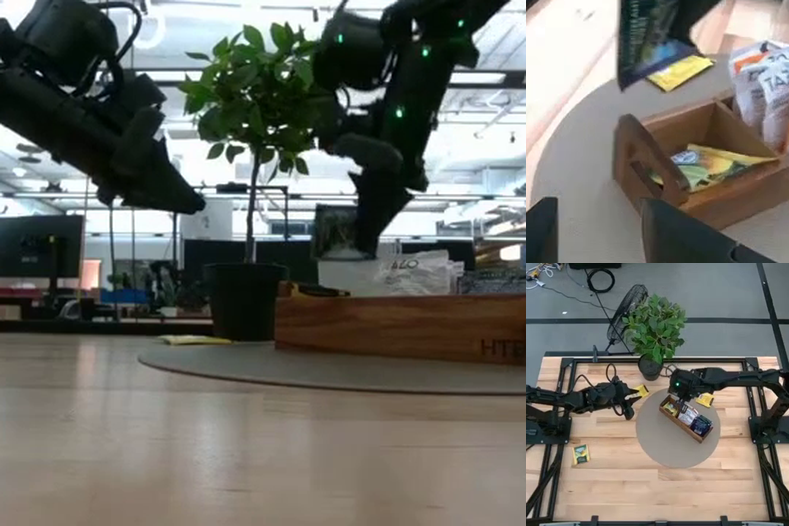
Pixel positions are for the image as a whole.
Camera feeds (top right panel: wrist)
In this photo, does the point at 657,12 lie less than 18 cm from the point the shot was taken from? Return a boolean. False
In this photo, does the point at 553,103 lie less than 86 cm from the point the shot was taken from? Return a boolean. True
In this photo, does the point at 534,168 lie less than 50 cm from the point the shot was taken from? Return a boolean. True
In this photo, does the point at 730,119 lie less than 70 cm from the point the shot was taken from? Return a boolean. True
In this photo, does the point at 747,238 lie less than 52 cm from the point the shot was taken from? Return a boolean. True
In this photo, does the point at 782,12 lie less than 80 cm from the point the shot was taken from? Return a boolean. True
